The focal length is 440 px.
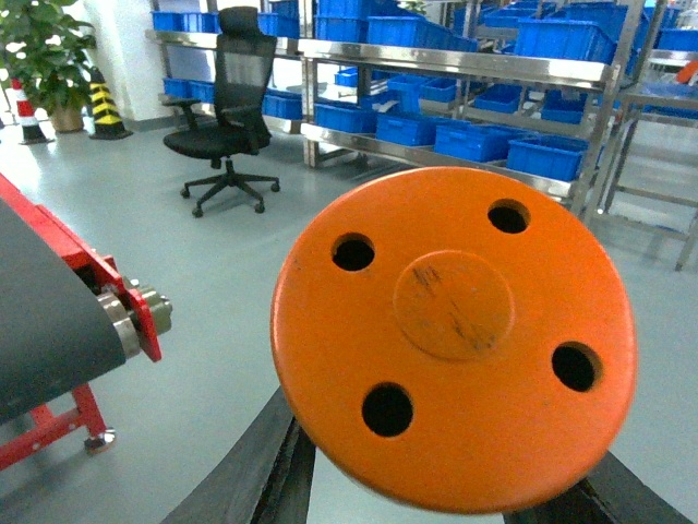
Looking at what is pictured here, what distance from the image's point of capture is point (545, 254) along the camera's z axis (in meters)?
0.071

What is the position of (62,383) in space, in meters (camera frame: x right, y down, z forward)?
(-0.319, 0.120, 0.473)

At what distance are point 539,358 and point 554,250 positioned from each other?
18 millimetres

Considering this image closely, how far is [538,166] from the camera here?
7.502ft

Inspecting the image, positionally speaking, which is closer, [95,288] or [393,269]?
[393,269]

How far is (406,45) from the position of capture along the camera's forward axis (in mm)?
2446

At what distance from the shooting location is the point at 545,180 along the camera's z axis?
2.260m

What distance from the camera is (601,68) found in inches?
75.42

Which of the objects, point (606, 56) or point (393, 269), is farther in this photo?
point (606, 56)

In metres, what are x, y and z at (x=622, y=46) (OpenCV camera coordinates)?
(1.173, -1.003, 1.933)

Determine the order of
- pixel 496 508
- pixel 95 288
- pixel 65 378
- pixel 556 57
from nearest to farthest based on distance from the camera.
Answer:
pixel 496 508 < pixel 65 378 < pixel 95 288 < pixel 556 57

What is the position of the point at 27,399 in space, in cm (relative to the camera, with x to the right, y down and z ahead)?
(-33.8, 13.0, 45.0)

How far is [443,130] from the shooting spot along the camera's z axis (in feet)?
8.450

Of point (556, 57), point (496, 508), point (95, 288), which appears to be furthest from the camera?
point (556, 57)

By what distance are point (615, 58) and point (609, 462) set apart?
2413 mm

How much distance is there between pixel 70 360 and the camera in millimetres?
471

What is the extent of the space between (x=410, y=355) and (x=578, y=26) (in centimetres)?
235.6

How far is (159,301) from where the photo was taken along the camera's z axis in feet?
1.857

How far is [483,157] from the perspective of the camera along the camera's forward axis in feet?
8.195

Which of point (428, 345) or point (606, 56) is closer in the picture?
point (428, 345)

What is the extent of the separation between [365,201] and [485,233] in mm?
20

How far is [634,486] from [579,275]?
36 mm
